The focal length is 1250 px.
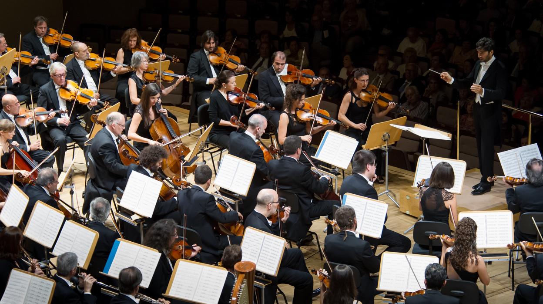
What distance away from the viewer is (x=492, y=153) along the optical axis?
535 inches

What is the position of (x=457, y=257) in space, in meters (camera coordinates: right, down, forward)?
(1.32, 0.75, 8.88)

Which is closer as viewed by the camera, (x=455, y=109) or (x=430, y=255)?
(x=430, y=255)

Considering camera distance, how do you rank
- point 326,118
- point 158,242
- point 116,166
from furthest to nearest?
point 326,118 → point 116,166 → point 158,242

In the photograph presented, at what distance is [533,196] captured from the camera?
1076cm

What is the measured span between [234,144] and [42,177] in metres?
2.42

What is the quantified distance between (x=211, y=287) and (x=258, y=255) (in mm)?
845

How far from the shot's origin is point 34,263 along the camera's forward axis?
9508 mm

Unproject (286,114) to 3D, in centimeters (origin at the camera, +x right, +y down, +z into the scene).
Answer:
(16, -40, 1347)

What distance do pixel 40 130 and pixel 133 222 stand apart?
406 centimetres

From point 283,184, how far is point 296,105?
88.7 inches

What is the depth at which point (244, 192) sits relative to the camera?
11.0 m

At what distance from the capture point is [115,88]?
67.4 feet

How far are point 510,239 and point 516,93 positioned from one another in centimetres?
690

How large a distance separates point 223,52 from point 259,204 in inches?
277

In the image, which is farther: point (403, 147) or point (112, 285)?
point (403, 147)

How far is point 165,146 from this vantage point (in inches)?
508

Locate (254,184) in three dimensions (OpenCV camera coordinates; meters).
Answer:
(-0.16, 0.32, 12.28)

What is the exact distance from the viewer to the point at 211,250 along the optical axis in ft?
34.0

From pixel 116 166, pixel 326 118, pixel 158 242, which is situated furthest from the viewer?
pixel 326 118

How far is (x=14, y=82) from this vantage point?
16453 mm

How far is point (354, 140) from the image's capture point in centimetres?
1232
